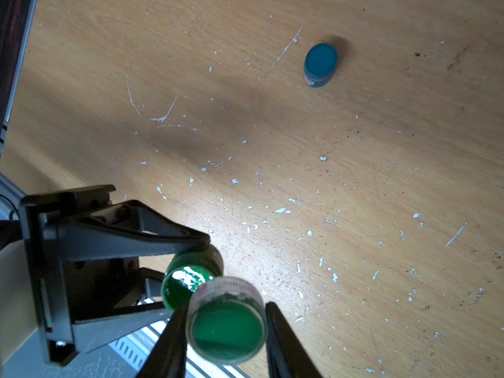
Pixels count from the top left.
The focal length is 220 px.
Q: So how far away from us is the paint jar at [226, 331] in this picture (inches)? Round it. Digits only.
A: 3
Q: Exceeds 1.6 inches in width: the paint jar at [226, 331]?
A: no
